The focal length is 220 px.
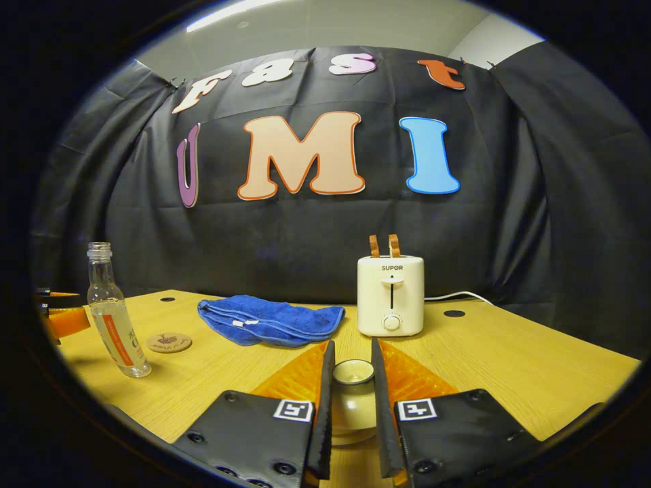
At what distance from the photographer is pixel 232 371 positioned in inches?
9.46

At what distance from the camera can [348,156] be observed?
23.72 inches

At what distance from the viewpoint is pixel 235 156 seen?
64.1 cm

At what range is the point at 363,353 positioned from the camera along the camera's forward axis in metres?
0.324

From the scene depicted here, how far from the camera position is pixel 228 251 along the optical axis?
2.164 feet

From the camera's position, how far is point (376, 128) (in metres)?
0.599

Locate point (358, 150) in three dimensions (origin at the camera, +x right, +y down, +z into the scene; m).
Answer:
(0.092, -0.326, 0.605)

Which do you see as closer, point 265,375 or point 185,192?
point 265,375

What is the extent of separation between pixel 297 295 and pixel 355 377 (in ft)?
1.869

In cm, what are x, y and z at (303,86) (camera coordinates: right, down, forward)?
(-11.4, -68.8, 63.3)

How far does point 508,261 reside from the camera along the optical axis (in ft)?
1.705

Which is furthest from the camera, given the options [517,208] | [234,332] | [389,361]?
[517,208]

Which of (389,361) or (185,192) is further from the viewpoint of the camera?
(185,192)

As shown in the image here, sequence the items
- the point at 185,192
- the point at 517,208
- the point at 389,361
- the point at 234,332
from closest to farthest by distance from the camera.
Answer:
the point at 389,361, the point at 234,332, the point at 517,208, the point at 185,192

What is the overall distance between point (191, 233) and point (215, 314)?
0.356 m

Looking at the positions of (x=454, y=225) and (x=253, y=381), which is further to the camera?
(x=454, y=225)

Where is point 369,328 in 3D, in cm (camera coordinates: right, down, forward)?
(8.3, 19.0, 39.5)

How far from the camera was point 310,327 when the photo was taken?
1.320 feet

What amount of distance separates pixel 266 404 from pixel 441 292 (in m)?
0.666

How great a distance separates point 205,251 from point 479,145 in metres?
1.027

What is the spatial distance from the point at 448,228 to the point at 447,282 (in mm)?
192

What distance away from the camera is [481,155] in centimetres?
54.1

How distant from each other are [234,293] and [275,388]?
2.198 feet
